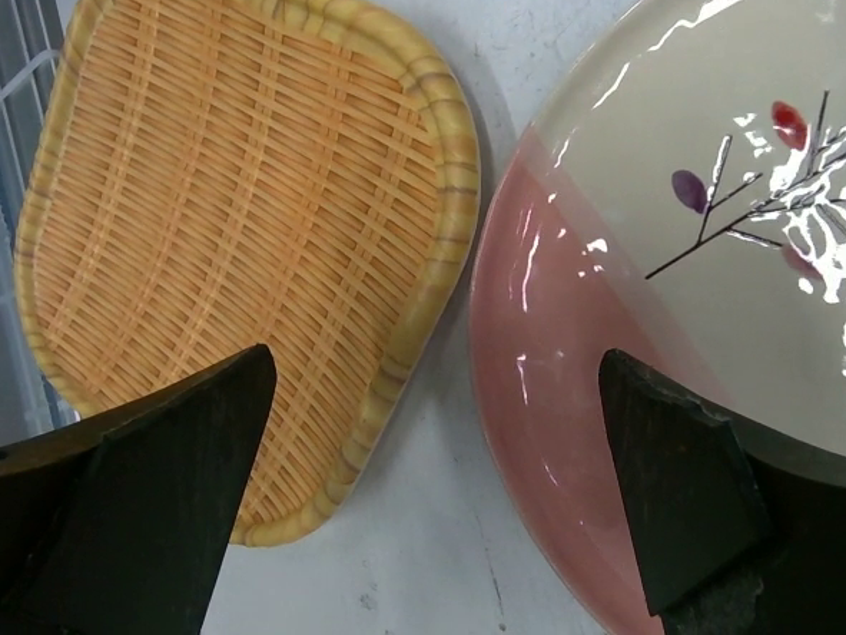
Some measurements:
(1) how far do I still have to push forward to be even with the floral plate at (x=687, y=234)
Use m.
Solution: about 0.027 meters
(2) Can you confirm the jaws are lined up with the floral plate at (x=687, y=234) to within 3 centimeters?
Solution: no
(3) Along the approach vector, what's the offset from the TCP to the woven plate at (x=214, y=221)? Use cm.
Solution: about 8.4 centimeters
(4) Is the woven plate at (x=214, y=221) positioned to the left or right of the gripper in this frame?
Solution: left
